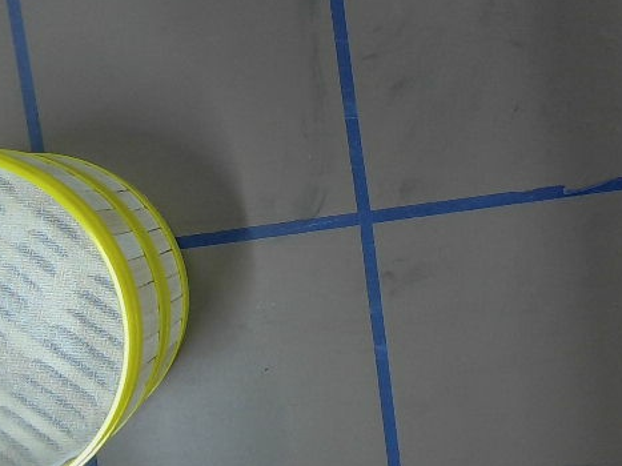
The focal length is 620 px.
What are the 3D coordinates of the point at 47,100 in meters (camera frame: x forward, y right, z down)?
(0.474, -0.199, -0.100)

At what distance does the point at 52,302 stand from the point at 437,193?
0.280 meters

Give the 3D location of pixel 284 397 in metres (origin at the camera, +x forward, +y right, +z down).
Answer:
(0.483, -0.021, 0.130)

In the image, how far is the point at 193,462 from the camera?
49.1 cm

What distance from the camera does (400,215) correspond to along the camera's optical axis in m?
0.468

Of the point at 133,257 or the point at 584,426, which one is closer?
the point at 133,257

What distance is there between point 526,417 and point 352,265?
0.183 metres

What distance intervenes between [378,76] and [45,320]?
0.287 m

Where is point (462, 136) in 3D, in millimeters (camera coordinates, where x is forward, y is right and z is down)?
(461, 114, -72)

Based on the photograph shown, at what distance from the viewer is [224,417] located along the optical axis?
48.7cm

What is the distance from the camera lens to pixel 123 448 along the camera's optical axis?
1.615ft

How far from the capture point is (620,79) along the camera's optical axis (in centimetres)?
45.3

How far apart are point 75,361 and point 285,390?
6.37 inches

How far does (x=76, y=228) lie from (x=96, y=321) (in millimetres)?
61

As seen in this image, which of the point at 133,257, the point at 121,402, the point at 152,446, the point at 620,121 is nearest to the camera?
the point at 121,402

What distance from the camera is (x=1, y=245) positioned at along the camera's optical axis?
395 millimetres

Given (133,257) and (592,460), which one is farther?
(592,460)

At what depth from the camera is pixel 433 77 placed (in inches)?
18.06

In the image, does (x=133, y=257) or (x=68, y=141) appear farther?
(x=68, y=141)

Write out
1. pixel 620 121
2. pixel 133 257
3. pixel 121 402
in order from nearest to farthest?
pixel 121 402, pixel 133 257, pixel 620 121

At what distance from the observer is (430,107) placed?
0.460 m

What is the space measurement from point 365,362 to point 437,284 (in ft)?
0.273

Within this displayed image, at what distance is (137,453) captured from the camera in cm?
49.2
